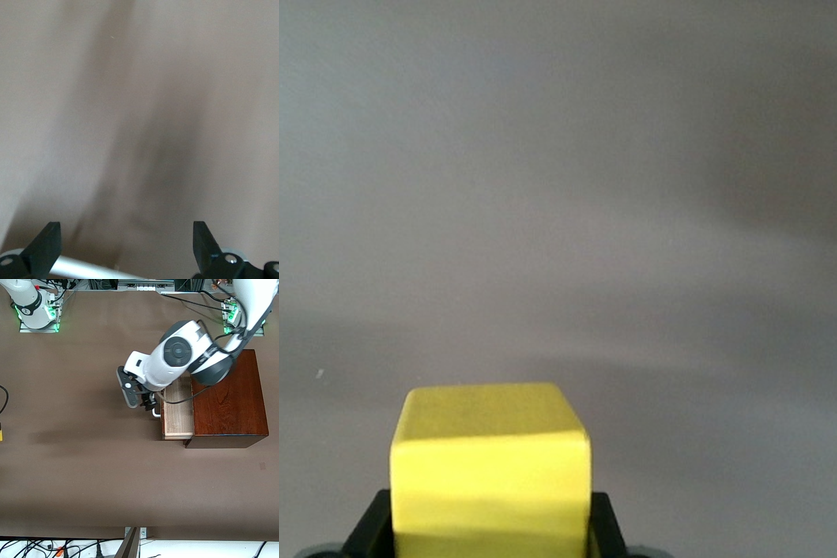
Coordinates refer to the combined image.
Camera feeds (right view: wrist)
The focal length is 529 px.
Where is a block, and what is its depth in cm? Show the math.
Pixel: (492, 497)
Edge pixels: (390, 506), (589, 497)
Size in pixels = √((589 − 390)² + (506 − 497)²) = 199 px
Real size ≈ 5.0 cm
Distance from the camera = focal length × real size / size in pixels = 529 × 5.0 / 199 = 13.3 cm
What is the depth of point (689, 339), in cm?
32.4
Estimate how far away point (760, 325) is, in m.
0.325
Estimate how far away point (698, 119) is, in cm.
29.3
